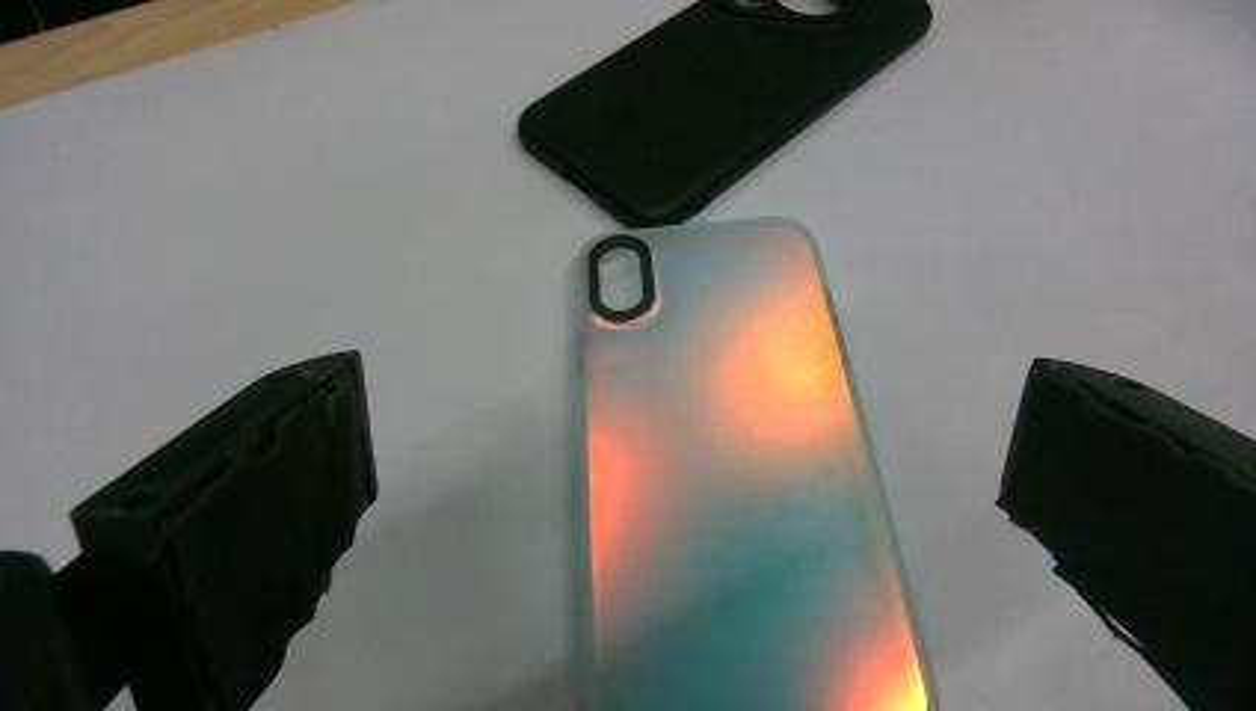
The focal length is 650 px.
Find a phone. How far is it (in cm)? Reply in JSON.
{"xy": [747, 608], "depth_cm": 14.8}
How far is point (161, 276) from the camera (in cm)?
21.5
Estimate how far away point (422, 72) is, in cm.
26.4
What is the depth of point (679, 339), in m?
0.18
